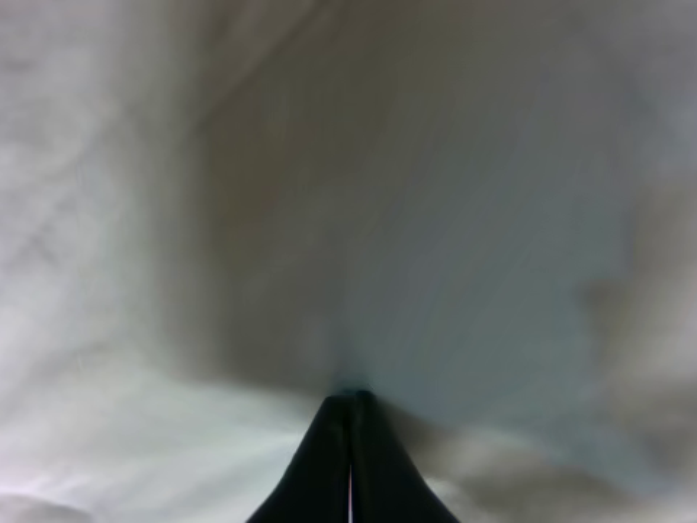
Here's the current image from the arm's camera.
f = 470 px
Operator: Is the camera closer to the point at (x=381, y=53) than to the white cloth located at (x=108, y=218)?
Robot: yes
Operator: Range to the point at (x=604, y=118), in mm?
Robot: 66
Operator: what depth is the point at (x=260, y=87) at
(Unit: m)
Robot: 0.079
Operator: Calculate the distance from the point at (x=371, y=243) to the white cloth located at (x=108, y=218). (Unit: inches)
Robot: 2.1
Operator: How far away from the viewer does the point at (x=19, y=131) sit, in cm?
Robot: 9.4
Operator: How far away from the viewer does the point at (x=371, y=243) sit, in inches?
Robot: 3.3
